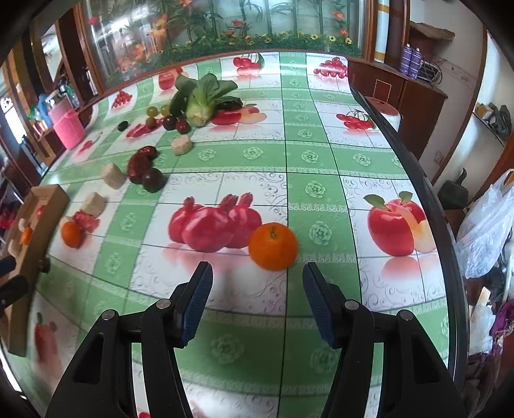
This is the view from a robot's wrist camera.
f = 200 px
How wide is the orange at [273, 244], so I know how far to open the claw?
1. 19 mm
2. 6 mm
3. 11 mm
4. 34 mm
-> 4
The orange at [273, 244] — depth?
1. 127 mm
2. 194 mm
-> 1
